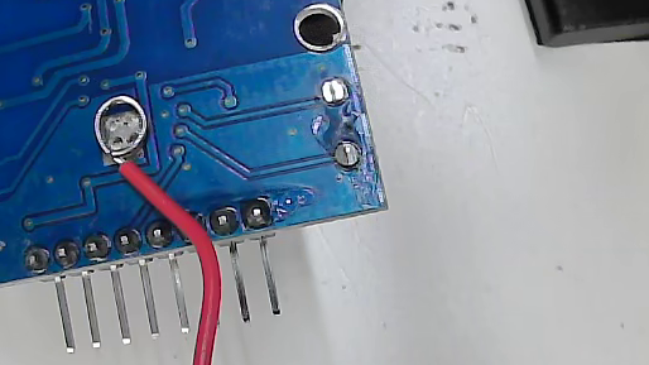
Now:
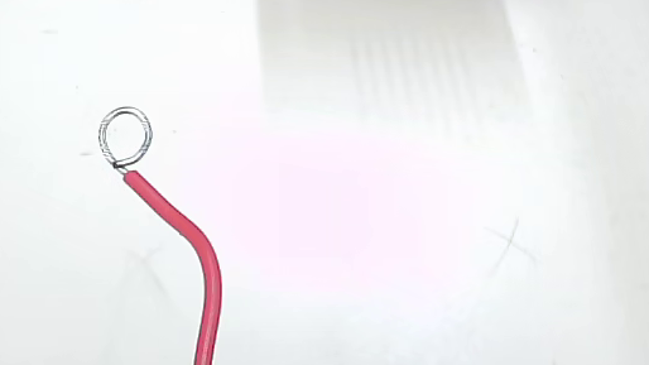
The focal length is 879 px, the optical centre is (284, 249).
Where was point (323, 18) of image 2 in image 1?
[42, 291]
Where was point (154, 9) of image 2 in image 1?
out of view
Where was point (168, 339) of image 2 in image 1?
out of view
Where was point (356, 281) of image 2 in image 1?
out of view
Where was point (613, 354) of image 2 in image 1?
out of view
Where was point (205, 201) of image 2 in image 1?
out of view
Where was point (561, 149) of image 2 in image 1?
out of view
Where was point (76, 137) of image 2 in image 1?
out of view
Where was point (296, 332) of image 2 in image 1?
out of view
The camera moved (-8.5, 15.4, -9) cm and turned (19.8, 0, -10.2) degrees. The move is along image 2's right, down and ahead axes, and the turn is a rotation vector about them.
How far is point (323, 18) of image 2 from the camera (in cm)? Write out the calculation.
Same point in image 1: (42, 291)
Lens distortion: too large to triangulate
Depth by eye ≈ 29.6 cm
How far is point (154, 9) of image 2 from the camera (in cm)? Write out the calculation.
Same point in image 1: out of view, so can't triangulate
Depth by eye ≈ 29.8 cm
